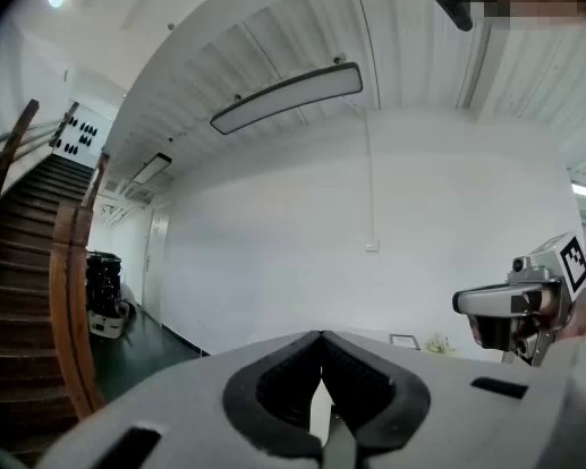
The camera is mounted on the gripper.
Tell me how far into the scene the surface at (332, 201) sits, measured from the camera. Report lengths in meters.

1.317 m

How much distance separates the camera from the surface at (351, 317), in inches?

41.6 in

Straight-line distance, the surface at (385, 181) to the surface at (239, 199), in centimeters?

143.8 cm

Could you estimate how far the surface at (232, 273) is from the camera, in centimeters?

166.1 cm

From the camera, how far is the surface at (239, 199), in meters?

1.832 m

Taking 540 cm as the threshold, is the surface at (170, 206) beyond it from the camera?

No

